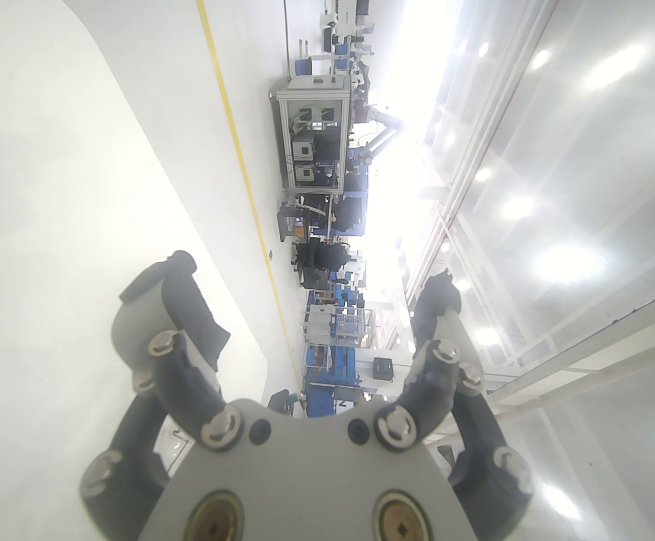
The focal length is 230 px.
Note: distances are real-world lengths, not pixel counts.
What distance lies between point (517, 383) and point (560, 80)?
18.290 ft

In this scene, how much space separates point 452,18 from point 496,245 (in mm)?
5271

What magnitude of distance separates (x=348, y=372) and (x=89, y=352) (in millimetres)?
6139

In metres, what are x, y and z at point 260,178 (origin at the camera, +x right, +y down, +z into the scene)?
(-0.592, -0.985, 2.481)

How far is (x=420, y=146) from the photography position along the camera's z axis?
7.01 metres

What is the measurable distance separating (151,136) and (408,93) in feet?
24.34

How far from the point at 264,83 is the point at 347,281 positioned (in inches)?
162.62

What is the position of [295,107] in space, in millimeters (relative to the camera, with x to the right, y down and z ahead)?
(-239, -1911, 2718)

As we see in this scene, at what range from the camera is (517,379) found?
447.0 centimetres

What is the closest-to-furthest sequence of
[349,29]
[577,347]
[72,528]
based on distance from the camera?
[72,528], [577,347], [349,29]

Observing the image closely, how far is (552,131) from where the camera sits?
4.15 m

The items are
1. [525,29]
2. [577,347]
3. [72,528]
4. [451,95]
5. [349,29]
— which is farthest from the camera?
[451,95]

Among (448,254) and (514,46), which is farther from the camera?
(448,254)

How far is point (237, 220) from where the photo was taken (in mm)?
2047

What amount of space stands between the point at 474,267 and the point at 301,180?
16.540ft

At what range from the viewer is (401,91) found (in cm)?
621.5

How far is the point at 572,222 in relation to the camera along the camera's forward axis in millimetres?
3880

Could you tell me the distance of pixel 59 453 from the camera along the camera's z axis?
0.22 meters

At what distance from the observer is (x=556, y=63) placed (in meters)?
4.05

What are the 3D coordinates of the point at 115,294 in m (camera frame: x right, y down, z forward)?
(-0.238, 0.031, 0.273)

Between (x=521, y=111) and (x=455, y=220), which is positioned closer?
(x=521, y=111)

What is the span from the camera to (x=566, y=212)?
12.999ft
